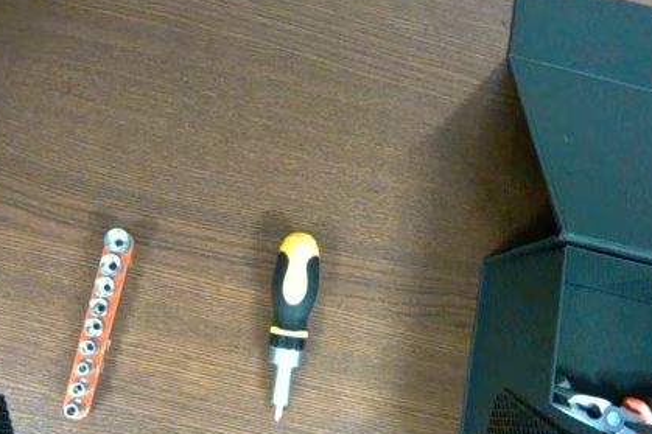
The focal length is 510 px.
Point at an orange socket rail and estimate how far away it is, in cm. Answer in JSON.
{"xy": [119, 245], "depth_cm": 32.5}
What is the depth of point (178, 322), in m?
0.335
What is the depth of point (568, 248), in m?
0.288
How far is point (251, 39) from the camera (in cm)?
38.0
